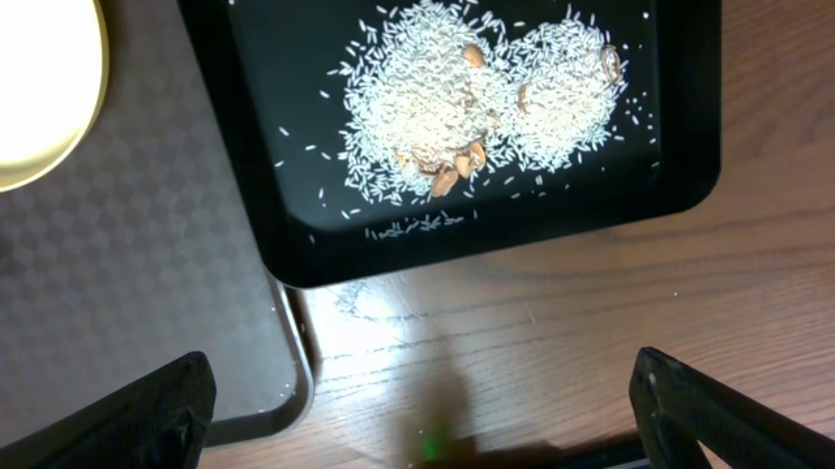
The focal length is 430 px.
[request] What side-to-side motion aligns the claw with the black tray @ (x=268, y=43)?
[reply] Around 8.7 centimeters left.
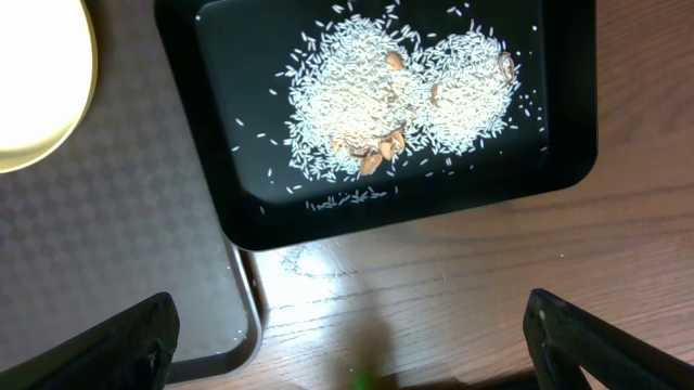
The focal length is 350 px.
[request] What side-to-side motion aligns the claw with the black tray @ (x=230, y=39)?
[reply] Around 8.3 centimeters left.
